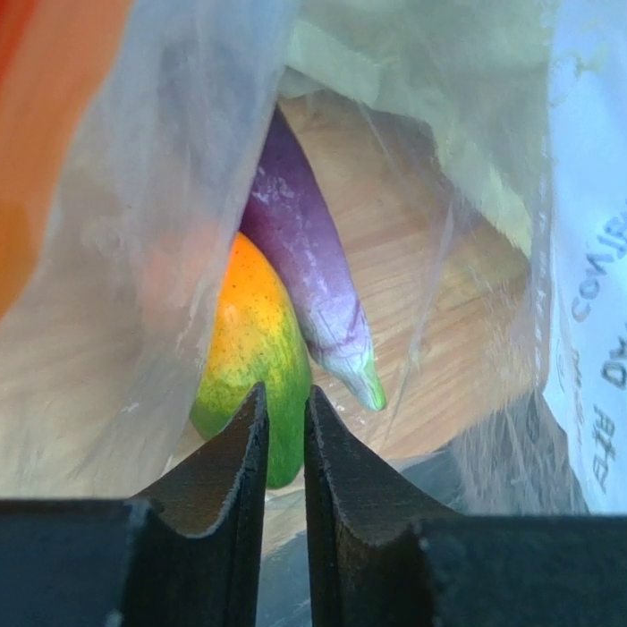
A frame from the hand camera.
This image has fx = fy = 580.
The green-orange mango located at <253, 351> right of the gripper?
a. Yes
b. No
b
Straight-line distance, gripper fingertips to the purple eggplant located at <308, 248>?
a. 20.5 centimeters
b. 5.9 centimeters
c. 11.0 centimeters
c
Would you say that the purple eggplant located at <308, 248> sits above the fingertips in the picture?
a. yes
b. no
a
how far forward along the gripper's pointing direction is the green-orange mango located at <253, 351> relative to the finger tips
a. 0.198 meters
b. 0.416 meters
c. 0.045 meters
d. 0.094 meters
c
